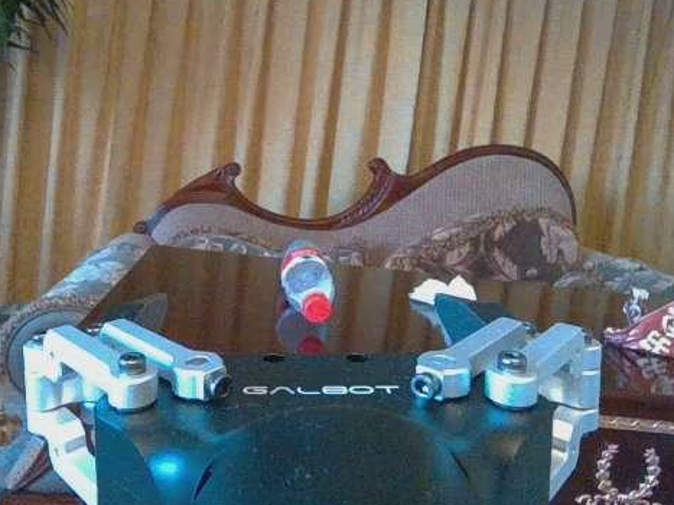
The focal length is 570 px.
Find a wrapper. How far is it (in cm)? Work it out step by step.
Pixel: (661, 332)
Endpoints: (647, 313), (666, 357)
Size in pixels = sqrt((666 - 647)**2 + (357 - 313)**2) = 48 px
Real size ~ 6.0 cm
Distance from the camera = focal length * real size / size in pixels = 570 * 6.0 / 48 = 71.2 cm
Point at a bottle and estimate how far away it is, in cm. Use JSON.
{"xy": [309, 277], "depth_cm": 70.9}
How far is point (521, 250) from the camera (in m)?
1.941
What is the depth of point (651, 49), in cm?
279.7
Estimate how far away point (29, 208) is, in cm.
267.2
